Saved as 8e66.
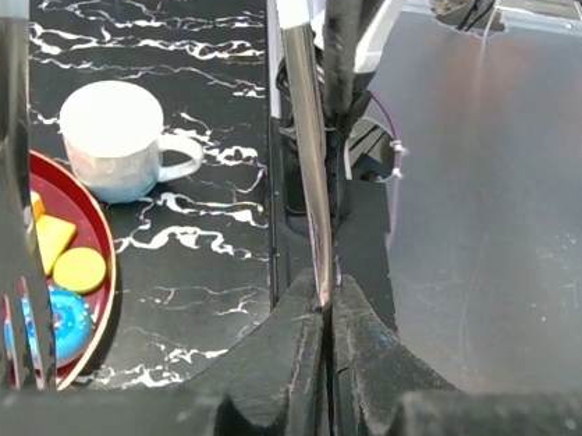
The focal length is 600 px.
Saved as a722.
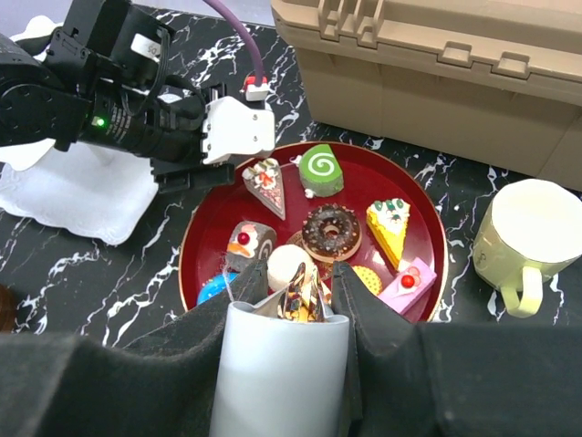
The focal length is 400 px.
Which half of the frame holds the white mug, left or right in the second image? right
